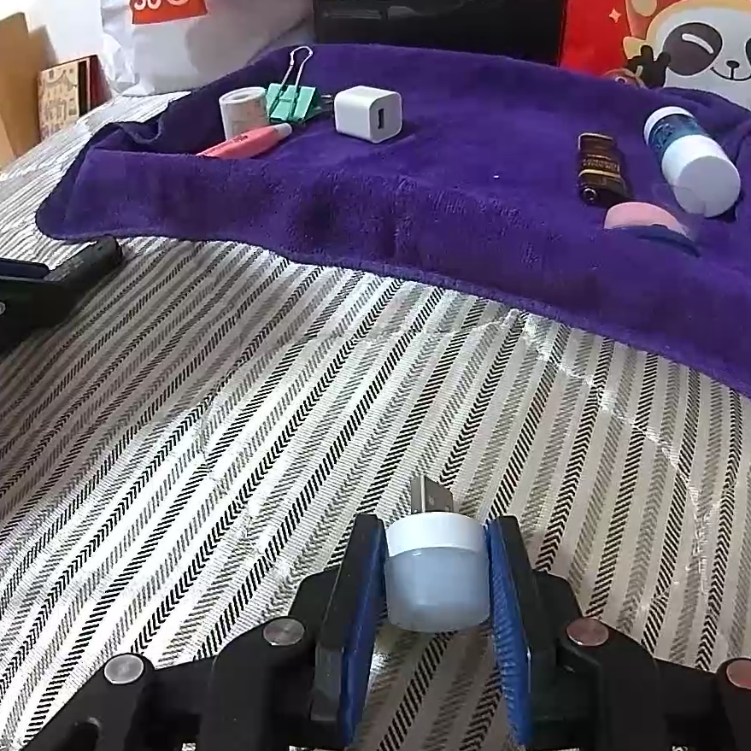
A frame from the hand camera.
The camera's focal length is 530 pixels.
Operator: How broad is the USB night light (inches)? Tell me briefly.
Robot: About 0.8 inches, judging by the image.
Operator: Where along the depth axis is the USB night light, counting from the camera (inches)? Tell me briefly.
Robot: It's about 3.9 inches away.
